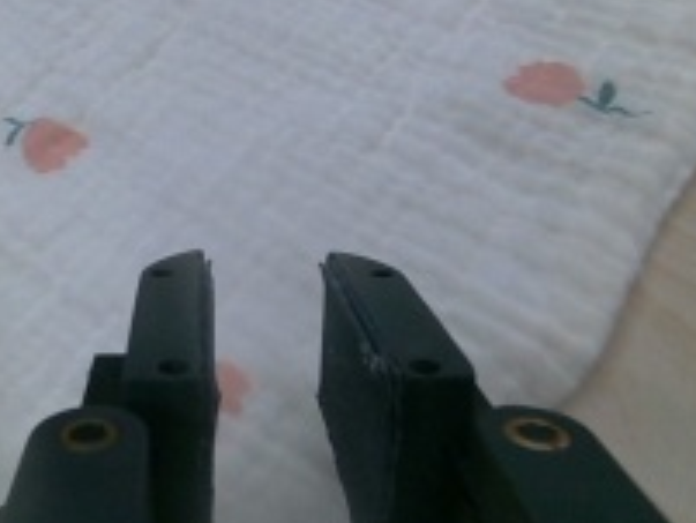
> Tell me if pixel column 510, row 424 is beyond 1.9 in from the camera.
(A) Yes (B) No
A
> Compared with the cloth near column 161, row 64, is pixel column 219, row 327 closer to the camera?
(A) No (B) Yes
B
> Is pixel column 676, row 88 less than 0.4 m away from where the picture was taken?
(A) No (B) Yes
B
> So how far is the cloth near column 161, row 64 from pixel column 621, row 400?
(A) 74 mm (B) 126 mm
B
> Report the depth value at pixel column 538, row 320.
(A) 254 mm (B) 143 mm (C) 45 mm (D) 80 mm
B
